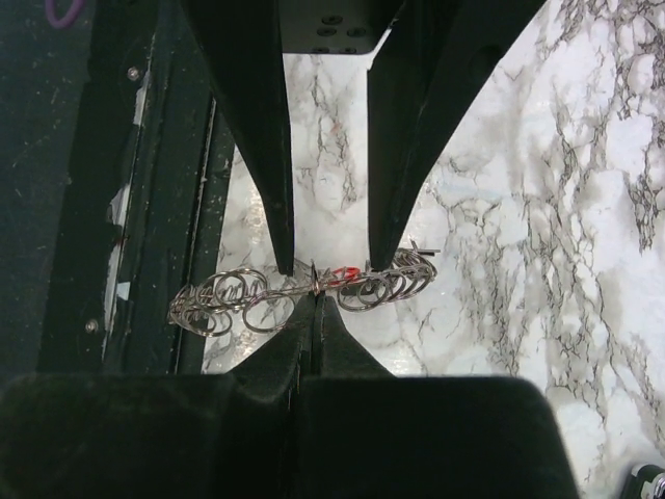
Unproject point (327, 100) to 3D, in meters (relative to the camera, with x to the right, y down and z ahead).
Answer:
(-0.007, -0.141, 0.381)

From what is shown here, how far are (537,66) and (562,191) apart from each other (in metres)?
0.121

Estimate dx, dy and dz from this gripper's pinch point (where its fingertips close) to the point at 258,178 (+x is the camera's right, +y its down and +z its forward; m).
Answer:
(-0.015, -0.040, -0.037)

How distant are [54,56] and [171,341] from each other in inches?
11.77

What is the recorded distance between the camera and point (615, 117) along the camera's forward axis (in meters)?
0.369

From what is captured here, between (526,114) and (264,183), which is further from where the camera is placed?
(526,114)

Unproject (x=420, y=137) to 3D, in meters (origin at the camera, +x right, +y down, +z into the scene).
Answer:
(0.023, -0.031, 0.110)

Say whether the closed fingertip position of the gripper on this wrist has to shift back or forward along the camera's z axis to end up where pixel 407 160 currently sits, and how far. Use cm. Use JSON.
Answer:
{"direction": "back", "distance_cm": 3.4}

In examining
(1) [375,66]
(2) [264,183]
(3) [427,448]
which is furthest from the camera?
(1) [375,66]

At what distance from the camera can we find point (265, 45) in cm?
8.5

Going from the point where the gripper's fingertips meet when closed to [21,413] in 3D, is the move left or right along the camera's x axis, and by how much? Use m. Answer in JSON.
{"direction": "left", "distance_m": 0.019}

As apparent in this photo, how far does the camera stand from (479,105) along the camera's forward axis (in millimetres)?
375

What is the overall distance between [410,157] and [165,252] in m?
0.315

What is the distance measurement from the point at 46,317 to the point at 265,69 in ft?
1.273

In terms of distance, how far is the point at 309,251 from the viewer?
1.210 ft

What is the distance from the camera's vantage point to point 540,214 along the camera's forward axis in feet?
1.195

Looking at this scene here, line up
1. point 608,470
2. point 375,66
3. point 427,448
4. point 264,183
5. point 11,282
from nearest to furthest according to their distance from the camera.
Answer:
point 427,448, point 264,183, point 375,66, point 608,470, point 11,282

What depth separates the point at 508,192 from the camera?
0.367 m

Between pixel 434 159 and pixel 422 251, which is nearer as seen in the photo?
pixel 434 159

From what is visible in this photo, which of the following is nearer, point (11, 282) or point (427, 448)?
point (427, 448)

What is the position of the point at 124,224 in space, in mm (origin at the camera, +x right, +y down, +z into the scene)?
(-195, -26, 375)

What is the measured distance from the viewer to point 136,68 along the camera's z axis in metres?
0.387

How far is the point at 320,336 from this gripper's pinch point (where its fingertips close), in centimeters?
4.5

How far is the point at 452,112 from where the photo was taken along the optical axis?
0.106m

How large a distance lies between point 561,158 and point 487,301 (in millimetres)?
148

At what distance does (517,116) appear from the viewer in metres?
0.373

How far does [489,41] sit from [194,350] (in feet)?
1.139
